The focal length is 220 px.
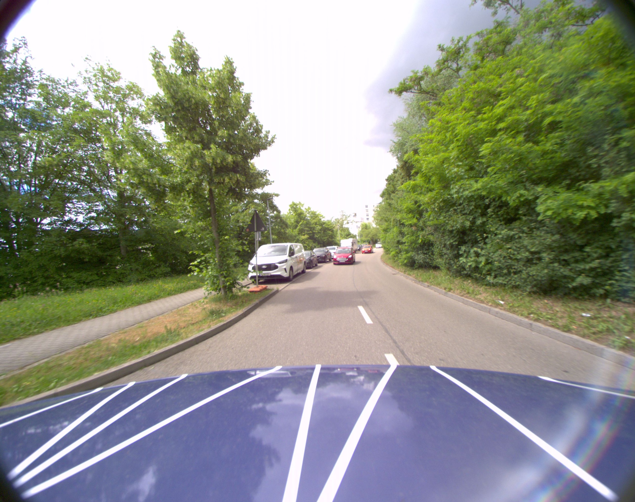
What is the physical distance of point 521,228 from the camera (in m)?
5.12

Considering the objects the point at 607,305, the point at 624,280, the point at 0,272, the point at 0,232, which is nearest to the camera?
the point at 624,280

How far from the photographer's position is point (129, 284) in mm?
11474

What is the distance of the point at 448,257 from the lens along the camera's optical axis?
7224 millimetres

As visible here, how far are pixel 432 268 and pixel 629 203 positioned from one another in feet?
21.5

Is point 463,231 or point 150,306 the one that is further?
point 150,306

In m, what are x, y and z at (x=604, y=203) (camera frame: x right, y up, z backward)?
(4.15, 0.72, -3.24)

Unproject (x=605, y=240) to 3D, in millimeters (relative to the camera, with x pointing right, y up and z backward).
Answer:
(4502, 206, -3498)

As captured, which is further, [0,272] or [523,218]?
[0,272]

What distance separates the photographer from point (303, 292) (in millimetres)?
8819

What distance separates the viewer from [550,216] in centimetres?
370

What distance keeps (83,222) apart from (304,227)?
2760 centimetres

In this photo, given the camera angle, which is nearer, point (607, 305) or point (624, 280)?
point (624, 280)

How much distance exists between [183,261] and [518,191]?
1700 cm

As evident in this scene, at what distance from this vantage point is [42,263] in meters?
10.5

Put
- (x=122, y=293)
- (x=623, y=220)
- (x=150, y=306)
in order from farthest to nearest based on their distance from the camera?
(x=122, y=293) → (x=150, y=306) → (x=623, y=220)

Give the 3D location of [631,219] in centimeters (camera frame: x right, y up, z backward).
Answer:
(431, 47, -308)

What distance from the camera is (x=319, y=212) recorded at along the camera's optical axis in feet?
151

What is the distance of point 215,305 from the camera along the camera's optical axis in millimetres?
6347

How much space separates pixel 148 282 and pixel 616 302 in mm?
16721

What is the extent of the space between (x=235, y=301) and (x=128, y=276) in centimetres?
953

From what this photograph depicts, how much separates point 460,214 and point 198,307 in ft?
26.7

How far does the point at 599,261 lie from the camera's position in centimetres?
350
